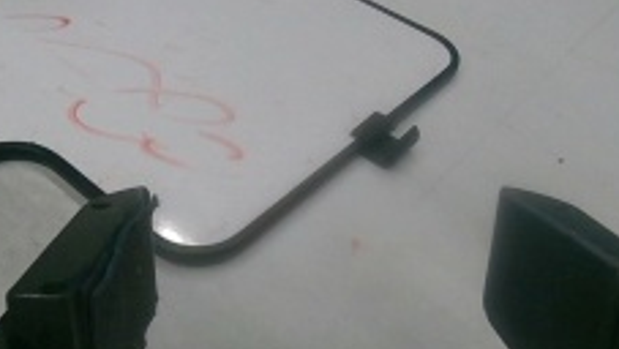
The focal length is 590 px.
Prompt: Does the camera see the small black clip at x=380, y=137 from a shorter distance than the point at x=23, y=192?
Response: No

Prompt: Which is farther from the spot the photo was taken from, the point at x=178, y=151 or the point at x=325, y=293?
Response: point at x=178, y=151

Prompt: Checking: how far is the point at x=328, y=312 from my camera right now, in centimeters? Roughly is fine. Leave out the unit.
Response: 16

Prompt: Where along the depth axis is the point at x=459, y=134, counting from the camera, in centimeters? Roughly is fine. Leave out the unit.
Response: 22

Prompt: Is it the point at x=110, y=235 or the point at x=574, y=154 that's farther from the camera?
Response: point at x=574, y=154

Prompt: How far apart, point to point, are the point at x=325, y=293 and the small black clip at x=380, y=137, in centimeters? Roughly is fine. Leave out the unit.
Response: 7

